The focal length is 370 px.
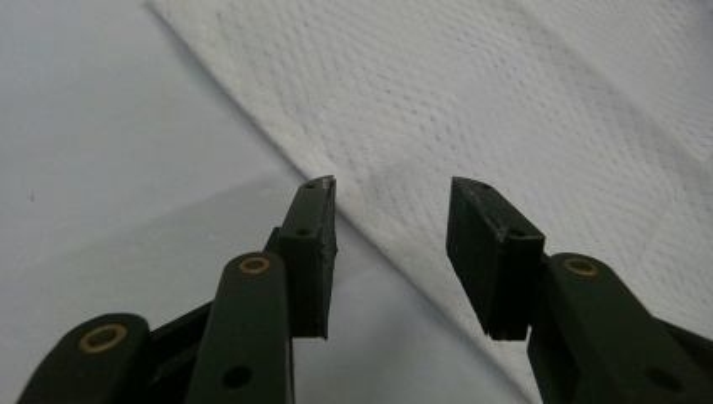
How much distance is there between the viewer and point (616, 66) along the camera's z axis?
0.186 m

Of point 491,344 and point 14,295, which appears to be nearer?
point 14,295

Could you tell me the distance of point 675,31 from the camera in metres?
0.209

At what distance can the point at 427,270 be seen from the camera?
0.123m

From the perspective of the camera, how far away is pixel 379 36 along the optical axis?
0.501ft

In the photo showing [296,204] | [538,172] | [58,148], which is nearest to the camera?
[296,204]

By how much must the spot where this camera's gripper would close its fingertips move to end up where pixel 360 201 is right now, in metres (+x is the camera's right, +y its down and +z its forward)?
(-0.008, -0.002, 0.014)

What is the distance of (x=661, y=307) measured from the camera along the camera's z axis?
0.469 feet

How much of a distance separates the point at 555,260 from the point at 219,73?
0.390 feet

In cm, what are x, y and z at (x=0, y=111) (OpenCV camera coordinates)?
(-10.5, -2.7, 10.7)

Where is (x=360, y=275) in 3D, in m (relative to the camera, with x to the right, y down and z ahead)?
(0.001, 0.023, 0.117)

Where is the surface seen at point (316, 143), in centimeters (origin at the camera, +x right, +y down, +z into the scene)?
(-1.4, -2.1, 12.9)

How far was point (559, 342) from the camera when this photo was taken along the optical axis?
0.067m

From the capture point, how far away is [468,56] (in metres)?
0.160

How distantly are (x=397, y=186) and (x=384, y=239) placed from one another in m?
0.021

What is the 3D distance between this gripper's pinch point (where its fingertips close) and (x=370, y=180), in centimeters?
2.1

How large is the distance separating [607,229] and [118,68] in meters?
0.193

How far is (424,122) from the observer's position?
5.64 inches

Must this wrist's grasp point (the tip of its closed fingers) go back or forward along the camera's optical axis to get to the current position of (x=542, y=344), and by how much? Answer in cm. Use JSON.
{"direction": "back", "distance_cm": 3.9}

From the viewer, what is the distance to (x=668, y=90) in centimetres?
19.0

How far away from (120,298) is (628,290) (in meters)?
0.118

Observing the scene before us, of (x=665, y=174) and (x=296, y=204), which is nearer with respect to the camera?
(x=296, y=204)

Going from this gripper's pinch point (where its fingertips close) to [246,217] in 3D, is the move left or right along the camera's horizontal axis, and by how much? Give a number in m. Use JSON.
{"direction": "left", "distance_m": 0.044}

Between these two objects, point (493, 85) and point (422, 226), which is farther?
point (493, 85)

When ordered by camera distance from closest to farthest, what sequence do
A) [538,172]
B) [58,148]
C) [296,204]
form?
[296,204]
[58,148]
[538,172]

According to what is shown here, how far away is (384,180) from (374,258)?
28 millimetres

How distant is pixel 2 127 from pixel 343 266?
0.109 meters
